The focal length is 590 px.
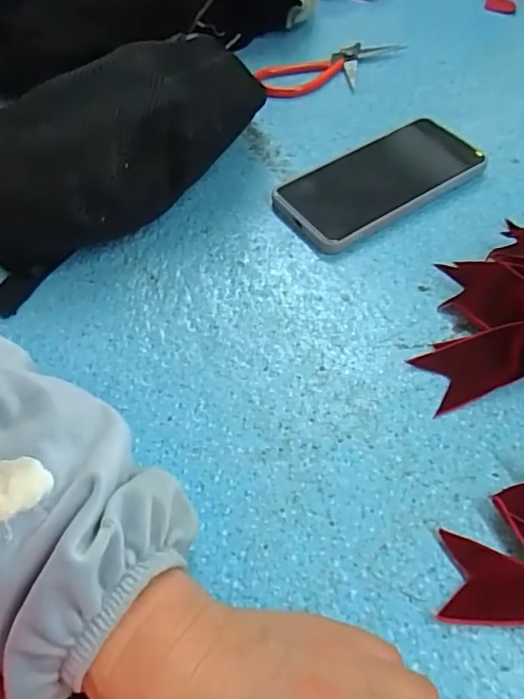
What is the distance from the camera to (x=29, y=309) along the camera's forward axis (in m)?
0.394

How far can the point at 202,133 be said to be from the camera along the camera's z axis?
0.403 m

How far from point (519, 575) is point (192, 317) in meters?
0.236

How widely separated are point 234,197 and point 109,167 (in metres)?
0.112

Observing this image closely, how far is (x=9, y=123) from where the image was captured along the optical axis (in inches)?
15.08

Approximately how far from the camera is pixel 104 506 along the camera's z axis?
24.1 centimetres

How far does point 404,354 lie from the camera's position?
36.2cm

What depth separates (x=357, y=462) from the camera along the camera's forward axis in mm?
324

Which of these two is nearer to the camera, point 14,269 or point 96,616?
point 96,616

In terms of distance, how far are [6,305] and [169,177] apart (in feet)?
0.448

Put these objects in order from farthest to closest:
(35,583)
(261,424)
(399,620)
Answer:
(261,424) > (399,620) > (35,583)

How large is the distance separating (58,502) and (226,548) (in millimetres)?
95

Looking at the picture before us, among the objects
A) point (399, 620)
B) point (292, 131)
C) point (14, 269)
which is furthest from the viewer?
point (292, 131)

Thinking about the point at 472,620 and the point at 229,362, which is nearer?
the point at 472,620

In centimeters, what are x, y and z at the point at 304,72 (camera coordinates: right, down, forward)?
(4.1, -26.7, 54.9)

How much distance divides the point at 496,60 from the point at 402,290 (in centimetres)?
31.3

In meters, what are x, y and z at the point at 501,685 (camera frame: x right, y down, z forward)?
(0.105, 0.146, 0.263)

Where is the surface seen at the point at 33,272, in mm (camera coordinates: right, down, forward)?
(-153, -53, 402)

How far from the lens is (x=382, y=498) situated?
1.026 ft

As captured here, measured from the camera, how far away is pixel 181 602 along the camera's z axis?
24.0cm

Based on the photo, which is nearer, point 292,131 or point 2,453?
point 2,453

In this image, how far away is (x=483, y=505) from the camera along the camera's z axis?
306 mm

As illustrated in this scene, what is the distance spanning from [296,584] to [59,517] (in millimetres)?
119
